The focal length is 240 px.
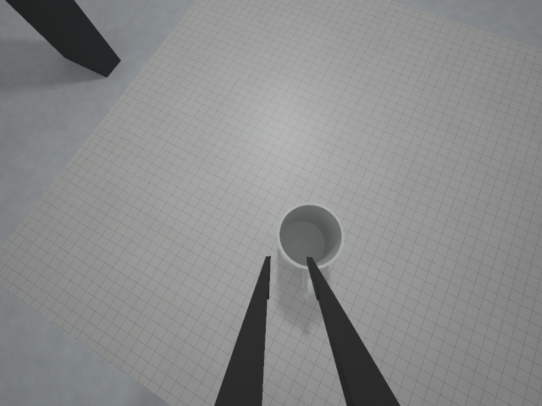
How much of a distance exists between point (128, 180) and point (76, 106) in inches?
60.52

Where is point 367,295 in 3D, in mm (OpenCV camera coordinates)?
(137, 131, 336)

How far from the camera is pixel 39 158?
54.36 inches

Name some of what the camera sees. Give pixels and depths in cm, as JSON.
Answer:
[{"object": "mug", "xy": [310, 239], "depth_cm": 35.6}]

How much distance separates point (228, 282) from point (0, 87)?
2.218 metres

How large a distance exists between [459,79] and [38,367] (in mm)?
1842

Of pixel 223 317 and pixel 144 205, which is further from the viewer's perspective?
pixel 144 205

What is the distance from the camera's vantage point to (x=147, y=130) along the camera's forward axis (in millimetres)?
420

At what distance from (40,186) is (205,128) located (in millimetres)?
1495

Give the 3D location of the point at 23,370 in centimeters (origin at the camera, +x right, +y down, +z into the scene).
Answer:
(-114.3, 77.2, 109.8)

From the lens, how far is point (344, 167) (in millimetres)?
388

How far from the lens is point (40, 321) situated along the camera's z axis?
1149 mm

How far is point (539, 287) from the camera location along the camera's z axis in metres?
0.330

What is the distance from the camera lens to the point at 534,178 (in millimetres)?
370

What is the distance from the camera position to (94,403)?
1.052 metres

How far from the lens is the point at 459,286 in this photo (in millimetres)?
335

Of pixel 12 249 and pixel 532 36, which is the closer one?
pixel 12 249

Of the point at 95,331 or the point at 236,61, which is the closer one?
the point at 95,331
